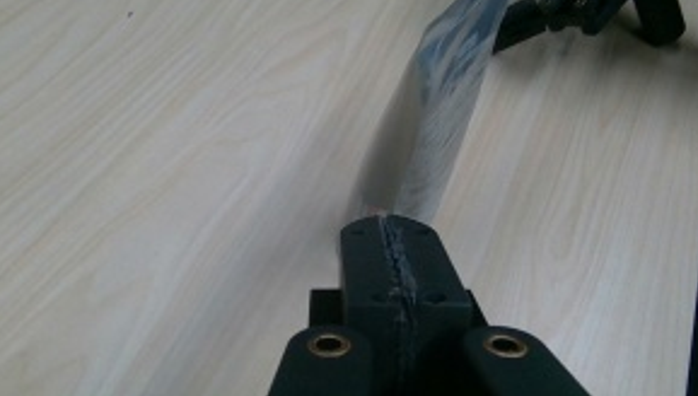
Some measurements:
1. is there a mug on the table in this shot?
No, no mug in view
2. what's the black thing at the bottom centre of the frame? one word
Gripper
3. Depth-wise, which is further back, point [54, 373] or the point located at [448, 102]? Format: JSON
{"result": "point [54, 373]"}
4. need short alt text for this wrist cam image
Closed black gripper holding shiny clear plastic
